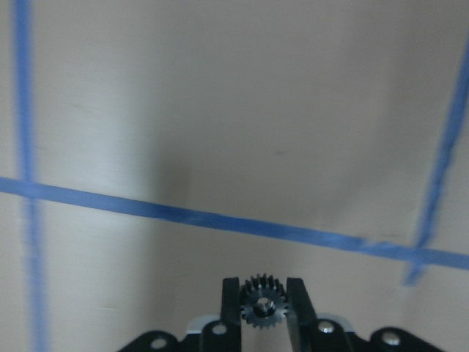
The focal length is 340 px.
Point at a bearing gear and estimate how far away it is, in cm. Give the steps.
Location: (264, 308)
Endpoints: (261, 276), (266, 326)
Size in pixels = √((266 - 261)² + (326 - 276)²) = 50 px
Real size ≈ 2.2 cm
Distance from the camera = focal length · real size / size in pixels = 340 · 2.2 / 50 = 15.0 cm
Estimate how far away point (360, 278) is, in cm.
24.5
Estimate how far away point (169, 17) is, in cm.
20.6
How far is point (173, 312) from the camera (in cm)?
26.7
